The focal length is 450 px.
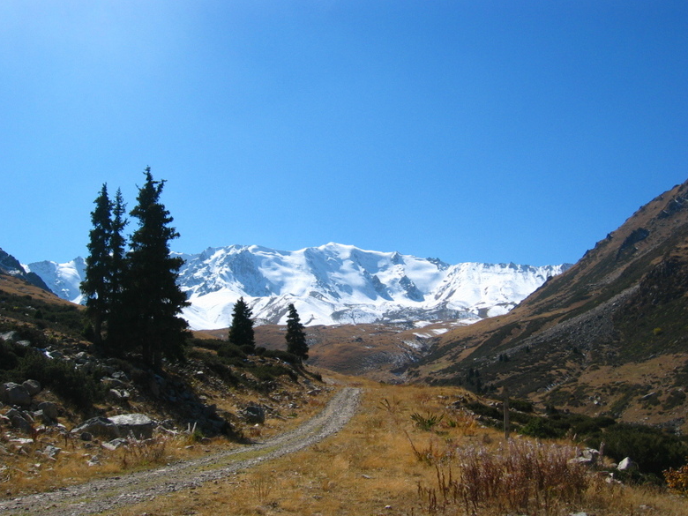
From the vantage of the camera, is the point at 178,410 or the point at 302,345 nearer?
the point at 178,410

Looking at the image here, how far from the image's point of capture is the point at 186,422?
1915cm

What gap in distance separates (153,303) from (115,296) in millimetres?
4076

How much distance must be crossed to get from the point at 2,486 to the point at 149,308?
49.3 feet

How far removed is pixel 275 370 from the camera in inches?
1540

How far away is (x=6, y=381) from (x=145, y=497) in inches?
360

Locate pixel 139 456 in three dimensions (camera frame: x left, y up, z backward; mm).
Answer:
(5967, -5805, -13222)

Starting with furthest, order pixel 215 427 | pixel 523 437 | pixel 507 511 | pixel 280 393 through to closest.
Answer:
pixel 280 393, pixel 215 427, pixel 523 437, pixel 507 511

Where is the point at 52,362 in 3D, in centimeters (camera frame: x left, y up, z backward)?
(1114, -398, -1732)

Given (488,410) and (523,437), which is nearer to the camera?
(523,437)

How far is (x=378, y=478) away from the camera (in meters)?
11.5

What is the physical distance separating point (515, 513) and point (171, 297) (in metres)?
21.5

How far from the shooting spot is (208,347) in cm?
4407

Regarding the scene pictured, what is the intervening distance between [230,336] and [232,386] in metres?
33.7

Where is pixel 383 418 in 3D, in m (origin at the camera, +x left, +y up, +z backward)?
(-2.18, -8.92, -25.02)

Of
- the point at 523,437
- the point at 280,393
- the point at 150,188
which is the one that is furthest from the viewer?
the point at 280,393

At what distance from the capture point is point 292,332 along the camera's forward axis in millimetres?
69024

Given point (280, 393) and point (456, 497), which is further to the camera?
point (280, 393)

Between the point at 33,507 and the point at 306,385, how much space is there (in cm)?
3233

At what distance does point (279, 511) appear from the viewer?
349 inches

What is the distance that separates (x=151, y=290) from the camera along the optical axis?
80.8ft

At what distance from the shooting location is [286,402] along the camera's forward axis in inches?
1198

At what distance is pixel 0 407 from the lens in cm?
1356
